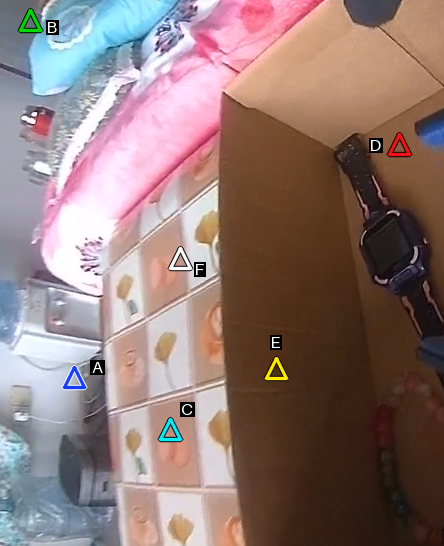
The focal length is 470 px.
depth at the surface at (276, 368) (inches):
9.4
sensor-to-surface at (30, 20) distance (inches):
92.2
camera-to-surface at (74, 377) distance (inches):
78.5
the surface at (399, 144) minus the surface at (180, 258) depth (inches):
-8.4
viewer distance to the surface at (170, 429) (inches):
18.4
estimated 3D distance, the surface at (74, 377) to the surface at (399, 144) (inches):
77.0
